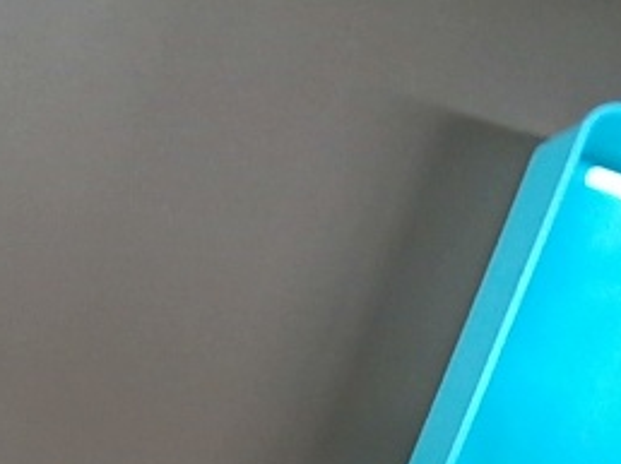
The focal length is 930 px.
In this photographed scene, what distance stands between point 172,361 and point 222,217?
8.4 cm

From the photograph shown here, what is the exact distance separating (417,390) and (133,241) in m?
0.17

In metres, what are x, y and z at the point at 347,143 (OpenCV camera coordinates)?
(0.018, -0.047, 0.506)

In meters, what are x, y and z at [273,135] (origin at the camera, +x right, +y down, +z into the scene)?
(-0.021, -0.051, 0.504)

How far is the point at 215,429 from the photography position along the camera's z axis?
511 millimetres

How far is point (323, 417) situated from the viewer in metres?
0.51

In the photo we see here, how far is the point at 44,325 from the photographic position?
0.50 meters

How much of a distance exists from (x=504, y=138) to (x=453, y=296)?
88mm

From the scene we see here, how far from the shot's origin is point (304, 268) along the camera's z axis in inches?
20.01

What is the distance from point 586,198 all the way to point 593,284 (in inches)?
1.83

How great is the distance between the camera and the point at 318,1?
50.1cm

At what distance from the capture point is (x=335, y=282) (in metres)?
0.51

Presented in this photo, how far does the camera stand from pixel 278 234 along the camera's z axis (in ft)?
1.66

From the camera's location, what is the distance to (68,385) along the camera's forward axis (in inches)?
19.91

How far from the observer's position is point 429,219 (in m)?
0.51

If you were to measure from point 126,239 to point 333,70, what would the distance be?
143 mm

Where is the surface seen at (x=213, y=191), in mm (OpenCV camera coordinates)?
(-54, -22, 504)

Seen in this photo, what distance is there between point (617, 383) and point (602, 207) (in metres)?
0.10
